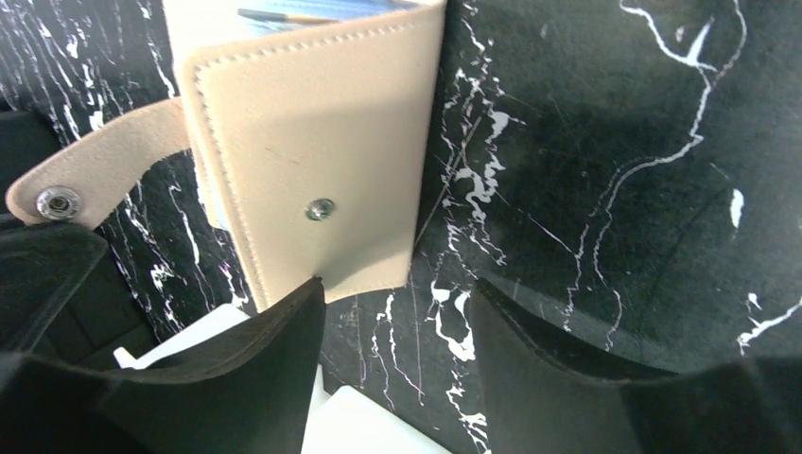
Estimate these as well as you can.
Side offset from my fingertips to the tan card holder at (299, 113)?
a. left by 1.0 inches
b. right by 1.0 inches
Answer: a
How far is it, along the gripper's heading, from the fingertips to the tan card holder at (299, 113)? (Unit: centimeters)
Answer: 1.2 centimeters
